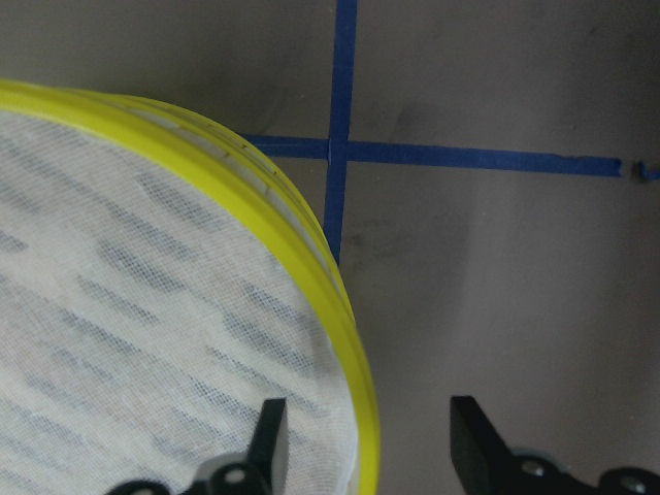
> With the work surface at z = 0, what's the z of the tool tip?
I'd estimate 108 mm.
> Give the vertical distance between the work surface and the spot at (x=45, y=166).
It's 87 mm up.
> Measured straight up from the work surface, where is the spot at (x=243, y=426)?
It's 87 mm up.
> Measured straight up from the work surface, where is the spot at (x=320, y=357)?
Its height is 89 mm.
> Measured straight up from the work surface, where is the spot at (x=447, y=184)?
It's 0 mm up.
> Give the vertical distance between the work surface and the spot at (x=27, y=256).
Its height is 85 mm.
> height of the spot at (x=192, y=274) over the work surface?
Its height is 87 mm.
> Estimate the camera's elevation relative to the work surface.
It's 246 mm up.
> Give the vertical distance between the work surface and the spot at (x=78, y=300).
Its height is 85 mm.
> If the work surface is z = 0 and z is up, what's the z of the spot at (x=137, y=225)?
It's 87 mm up.
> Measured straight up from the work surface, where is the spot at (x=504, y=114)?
It's 0 mm up.
